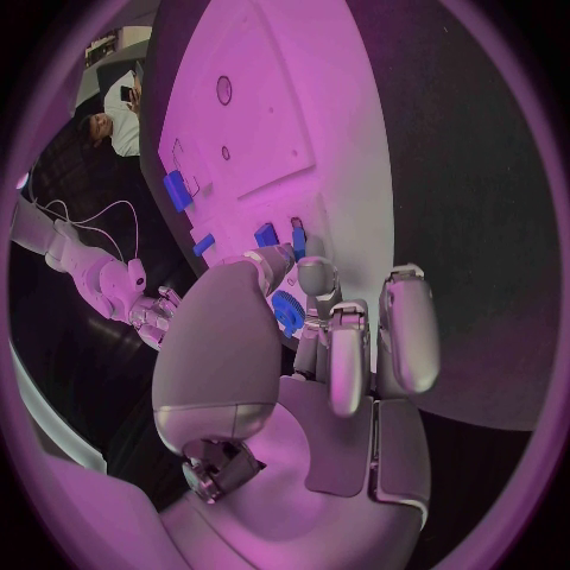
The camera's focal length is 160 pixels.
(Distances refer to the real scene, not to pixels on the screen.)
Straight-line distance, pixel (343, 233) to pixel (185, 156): 8.3 inches.
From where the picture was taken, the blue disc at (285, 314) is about 9.4 inches away.
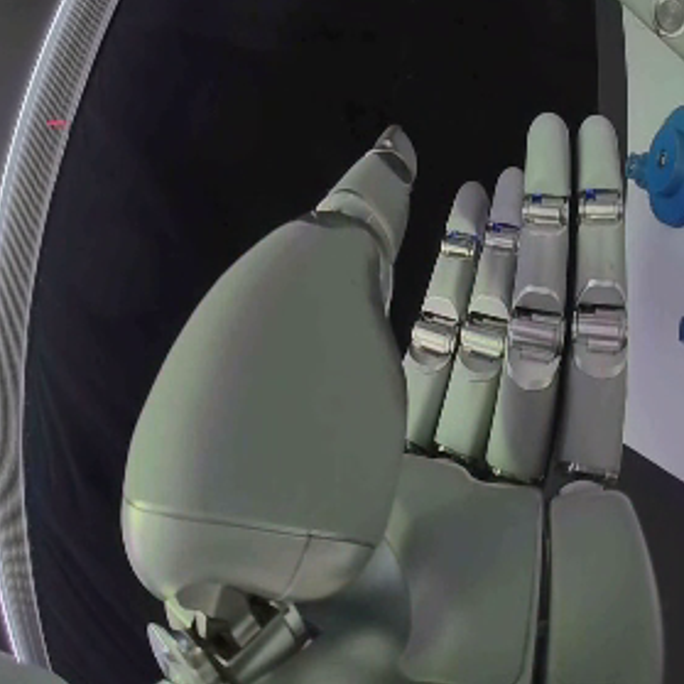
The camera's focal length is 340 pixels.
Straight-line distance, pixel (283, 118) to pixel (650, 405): 26.4 inches.
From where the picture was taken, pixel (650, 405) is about 6.0 inches away.
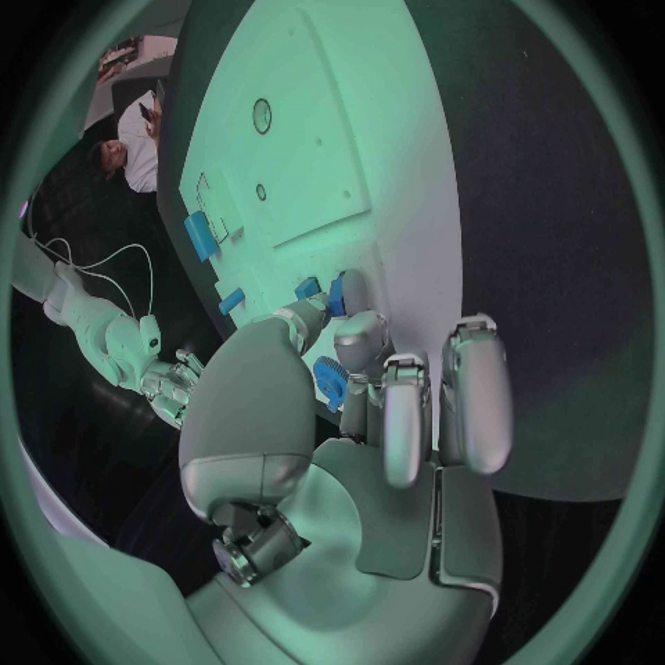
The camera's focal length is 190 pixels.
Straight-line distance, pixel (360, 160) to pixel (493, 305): 4.3 inches.
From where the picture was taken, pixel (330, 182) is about 4.1 inches away.
